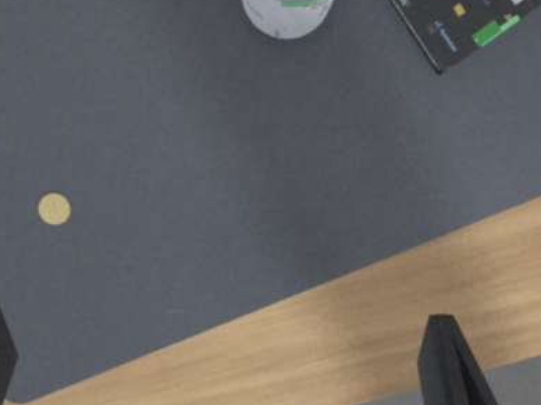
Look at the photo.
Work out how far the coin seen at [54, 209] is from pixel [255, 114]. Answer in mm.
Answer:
136 mm
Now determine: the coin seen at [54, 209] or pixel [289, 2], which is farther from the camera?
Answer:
the coin seen at [54, 209]
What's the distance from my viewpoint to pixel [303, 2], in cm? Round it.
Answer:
30 cm
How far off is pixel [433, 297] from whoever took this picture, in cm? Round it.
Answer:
44 cm
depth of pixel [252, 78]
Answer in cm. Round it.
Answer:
43 cm
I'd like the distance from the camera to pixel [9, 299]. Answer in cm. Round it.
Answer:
44 cm
